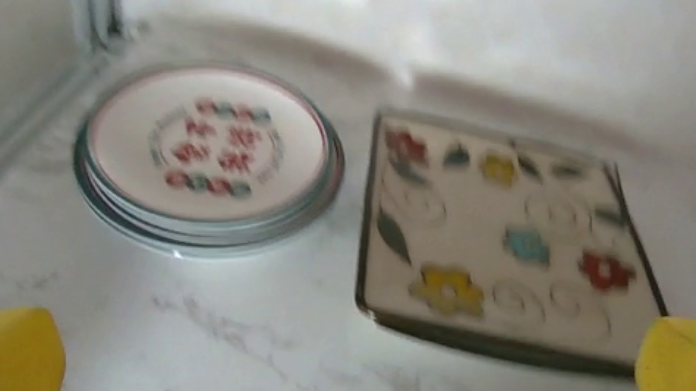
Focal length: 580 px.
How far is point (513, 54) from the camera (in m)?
0.562
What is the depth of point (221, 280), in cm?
38.4
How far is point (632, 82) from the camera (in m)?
0.556
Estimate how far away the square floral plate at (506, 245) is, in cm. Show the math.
Actual size: about 21.2 cm
Edge pixels: (366, 213), (654, 280)
Size in pixels = sqrt((654 - 366)^2 + (280 - 213)^2) = 296 px
Distance = focal length * actual size / size in pixels = 580 * 21.2 / 296 = 41.5 cm
